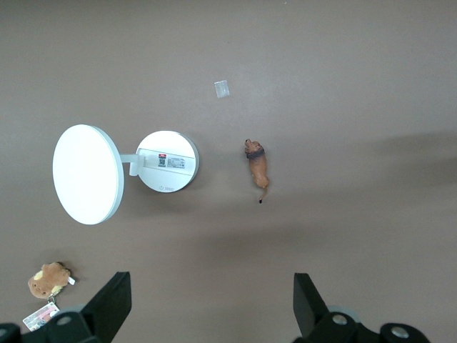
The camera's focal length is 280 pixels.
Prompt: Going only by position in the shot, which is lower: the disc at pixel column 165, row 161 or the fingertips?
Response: the fingertips

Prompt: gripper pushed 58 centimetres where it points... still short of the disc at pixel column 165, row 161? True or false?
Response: false

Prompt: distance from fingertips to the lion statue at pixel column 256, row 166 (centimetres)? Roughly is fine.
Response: 35 centimetres

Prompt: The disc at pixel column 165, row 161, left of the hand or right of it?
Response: left

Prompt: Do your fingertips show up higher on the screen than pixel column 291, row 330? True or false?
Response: true

